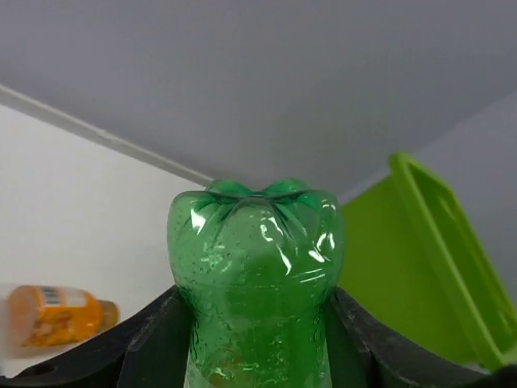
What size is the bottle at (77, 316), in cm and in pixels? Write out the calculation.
Actual size: about 11.6 cm
Edge pixels: (9, 316), (118, 316)
Size in pixels = 118 - 9 = 109 px
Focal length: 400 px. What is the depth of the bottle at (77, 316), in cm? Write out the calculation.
Depth = focal length * actual size / size in pixels = 400 * 11.6 / 109 = 42.6 cm
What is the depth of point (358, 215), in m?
0.544
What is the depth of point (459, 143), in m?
0.842
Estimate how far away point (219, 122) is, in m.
0.721
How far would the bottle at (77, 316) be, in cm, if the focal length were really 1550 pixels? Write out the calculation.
Depth = focal length * actual size / size in pixels = 1550 * 11.6 / 109 = 165.0 cm
